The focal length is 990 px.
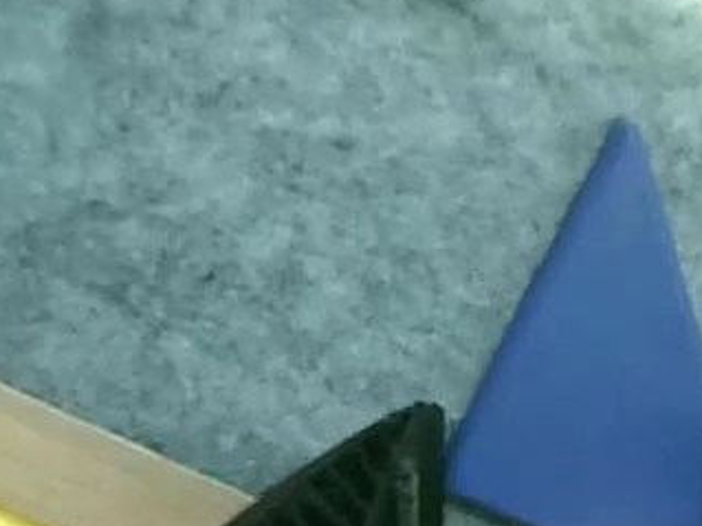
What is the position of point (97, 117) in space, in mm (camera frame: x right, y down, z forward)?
(-29, -17, 123)

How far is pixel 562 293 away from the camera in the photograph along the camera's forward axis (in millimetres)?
113

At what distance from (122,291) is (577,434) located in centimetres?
5.7

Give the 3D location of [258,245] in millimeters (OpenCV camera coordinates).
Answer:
(-11, -2, 122)

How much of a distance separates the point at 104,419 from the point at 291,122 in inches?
1.68

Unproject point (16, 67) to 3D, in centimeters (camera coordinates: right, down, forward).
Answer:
(-3.8, -2.3, 12.3)

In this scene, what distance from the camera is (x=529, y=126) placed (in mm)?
117

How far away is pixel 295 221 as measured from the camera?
0.122 meters

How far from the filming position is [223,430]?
0.126 m

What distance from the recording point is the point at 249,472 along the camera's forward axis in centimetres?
12.6

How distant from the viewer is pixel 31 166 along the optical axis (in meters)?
0.124

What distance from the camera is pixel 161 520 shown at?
0.119 m

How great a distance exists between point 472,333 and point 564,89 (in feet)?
0.104

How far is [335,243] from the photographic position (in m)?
0.121

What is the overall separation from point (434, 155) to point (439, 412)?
1.21 inches

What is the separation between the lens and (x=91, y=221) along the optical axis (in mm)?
124

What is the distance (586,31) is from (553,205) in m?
0.021
